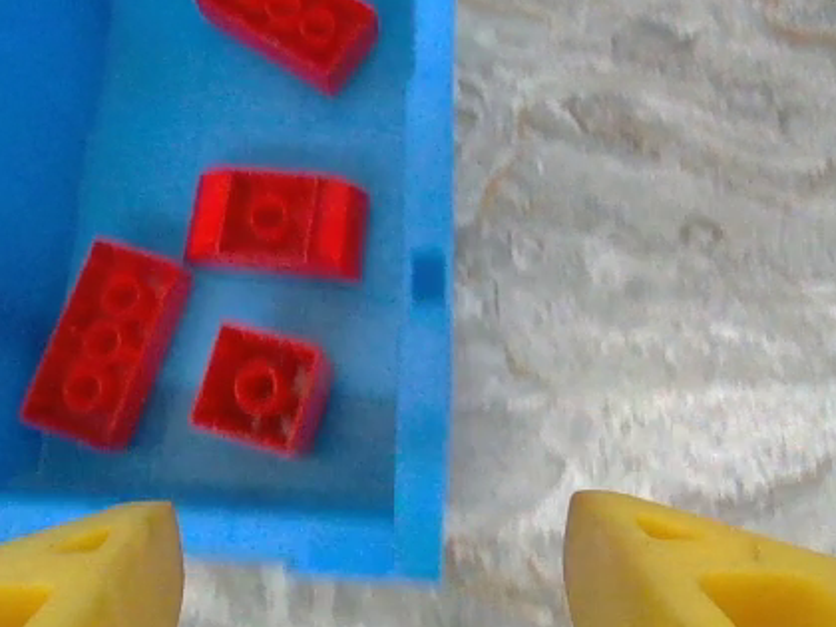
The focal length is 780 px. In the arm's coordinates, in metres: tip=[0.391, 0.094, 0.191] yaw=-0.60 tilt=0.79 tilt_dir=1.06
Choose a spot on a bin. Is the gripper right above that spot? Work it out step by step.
Bin: at (432, 60)
Where the gripper would land: (409, 527)
Gap right in the image ≈ 0.011 m
Gap up in the image ≈ 0.101 m
Image right, in the arm's axes = (cos(yaw), sin(yaw)) = (cos(-0.60), sin(-0.60)) = (0.825, -0.565)
Image up, in the arm's axes = (-sin(yaw), cos(yaw)) = (0.565, 0.825)
Move = gap right × image right + gap up × image up = 0.011 × (0.825, -0.565) + 0.101 × (0.565, 0.825) = (0.066, 0.077) m
Target = tip + move = (0.391, 0.094) + (0.066, 0.077) = (0.457, 0.171) m
Distance to move = √(0.066² + 0.077²) = 0.101 m
Lined up (within 0.02 m)? 0.101 ≥ 0.02, so no
